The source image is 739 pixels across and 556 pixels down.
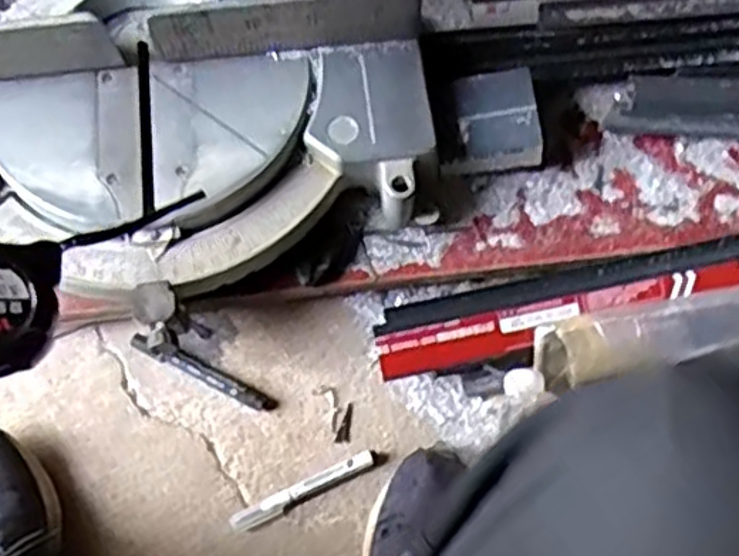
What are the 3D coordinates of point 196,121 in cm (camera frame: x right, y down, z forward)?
(-14.2, -12.9, 70.4)

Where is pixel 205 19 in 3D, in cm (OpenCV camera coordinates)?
(-13.2, -20.9, 69.0)

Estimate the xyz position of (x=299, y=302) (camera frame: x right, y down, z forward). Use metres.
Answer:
(-0.063, 0.022, 0.770)

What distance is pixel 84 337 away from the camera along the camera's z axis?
765 mm

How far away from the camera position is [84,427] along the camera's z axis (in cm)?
73.3

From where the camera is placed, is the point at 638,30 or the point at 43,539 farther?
the point at 638,30

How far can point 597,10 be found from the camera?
2.676 feet

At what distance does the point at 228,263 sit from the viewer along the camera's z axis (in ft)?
2.287

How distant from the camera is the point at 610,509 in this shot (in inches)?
10.41

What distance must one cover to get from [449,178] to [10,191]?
37.7cm

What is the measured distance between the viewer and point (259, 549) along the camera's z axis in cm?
71.6

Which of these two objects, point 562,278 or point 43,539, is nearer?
point 43,539

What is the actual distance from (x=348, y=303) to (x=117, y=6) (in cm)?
33.1

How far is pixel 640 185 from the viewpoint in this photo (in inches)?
30.94

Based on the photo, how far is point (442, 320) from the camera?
2.390 ft

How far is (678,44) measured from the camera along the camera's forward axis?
2.612 feet

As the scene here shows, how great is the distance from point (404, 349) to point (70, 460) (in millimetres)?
298

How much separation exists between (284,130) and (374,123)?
7.4 centimetres

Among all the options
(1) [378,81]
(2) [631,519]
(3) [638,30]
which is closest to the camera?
(2) [631,519]

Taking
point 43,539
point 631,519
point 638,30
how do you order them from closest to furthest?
1. point 631,519
2. point 43,539
3. point 638,30

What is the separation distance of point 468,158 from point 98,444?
40.1 cm

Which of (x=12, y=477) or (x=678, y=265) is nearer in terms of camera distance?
(x=12, y=477)

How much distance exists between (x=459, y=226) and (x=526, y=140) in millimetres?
95
